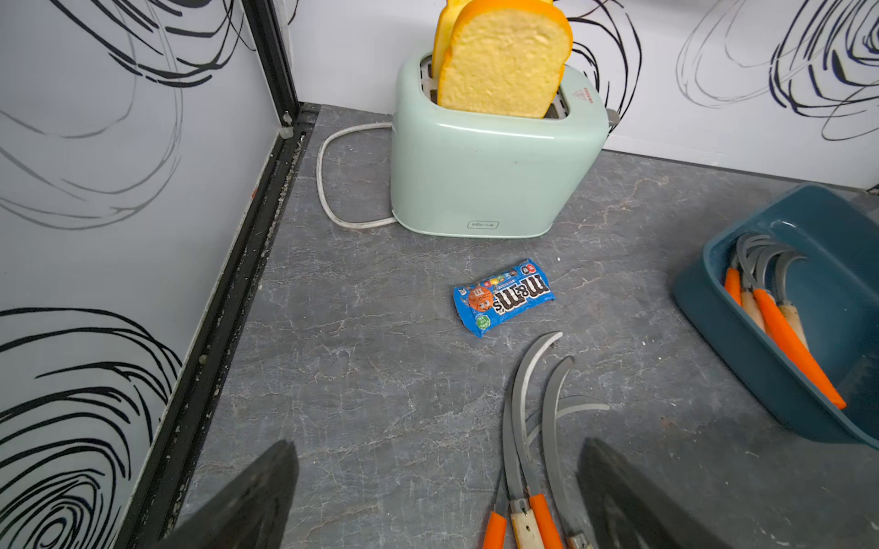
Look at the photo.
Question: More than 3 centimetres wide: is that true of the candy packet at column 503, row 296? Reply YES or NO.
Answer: YES.

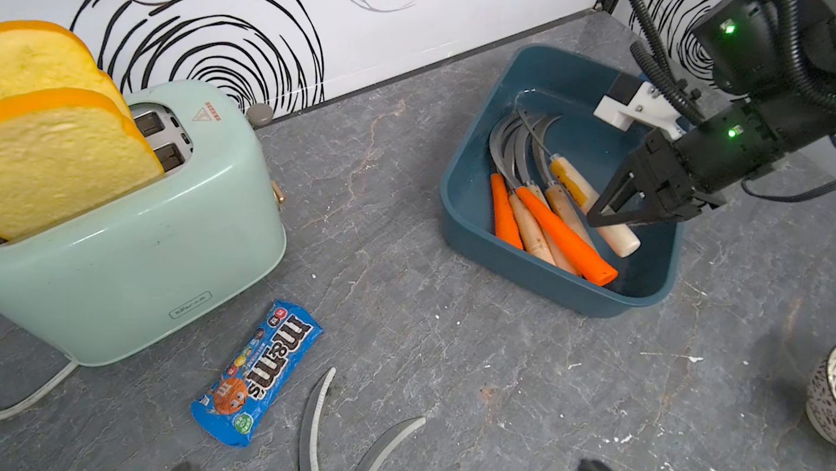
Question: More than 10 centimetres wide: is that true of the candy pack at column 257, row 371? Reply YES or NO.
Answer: NO.

